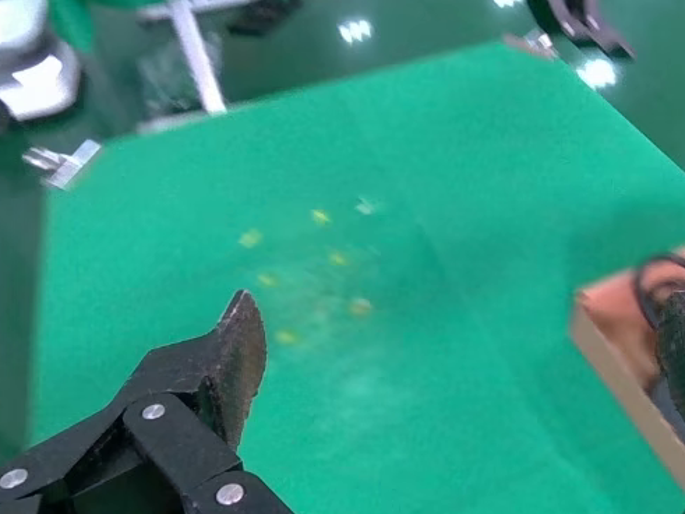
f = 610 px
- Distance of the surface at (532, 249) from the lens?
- 0.518 meters
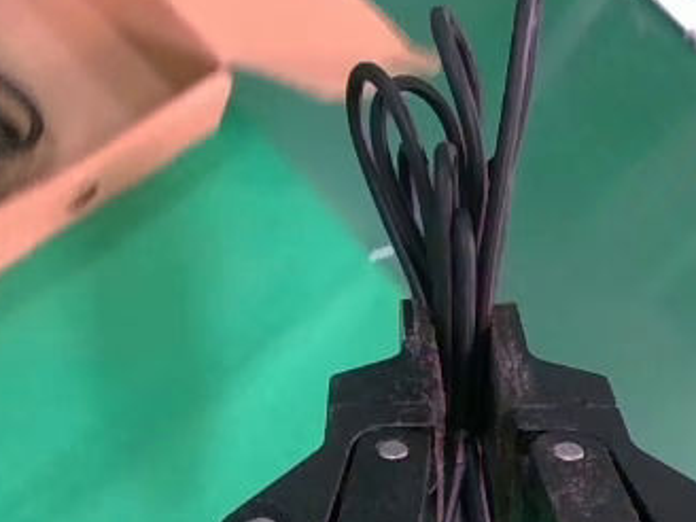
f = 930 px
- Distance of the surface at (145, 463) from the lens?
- 0.411 meters
